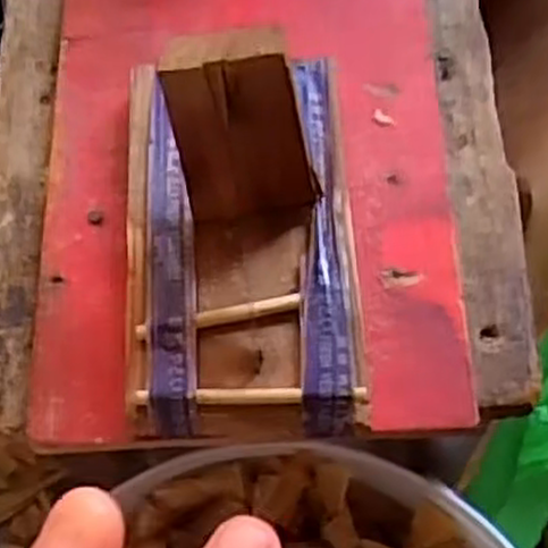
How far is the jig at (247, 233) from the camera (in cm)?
32.1
